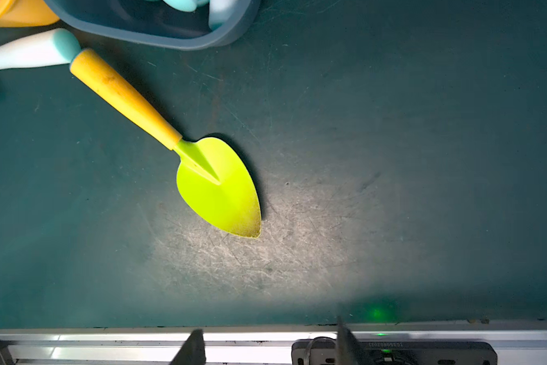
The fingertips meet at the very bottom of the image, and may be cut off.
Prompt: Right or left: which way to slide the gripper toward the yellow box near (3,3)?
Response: left

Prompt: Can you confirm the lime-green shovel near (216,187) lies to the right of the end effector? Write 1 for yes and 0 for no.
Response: 0

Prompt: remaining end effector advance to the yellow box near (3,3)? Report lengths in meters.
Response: about 0.165 meters

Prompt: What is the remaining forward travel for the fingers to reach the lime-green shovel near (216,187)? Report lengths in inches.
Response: about 7.2 inches

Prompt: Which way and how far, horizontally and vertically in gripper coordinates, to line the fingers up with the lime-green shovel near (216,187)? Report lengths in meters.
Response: left: 0.053 meters, down: 0.028 meters

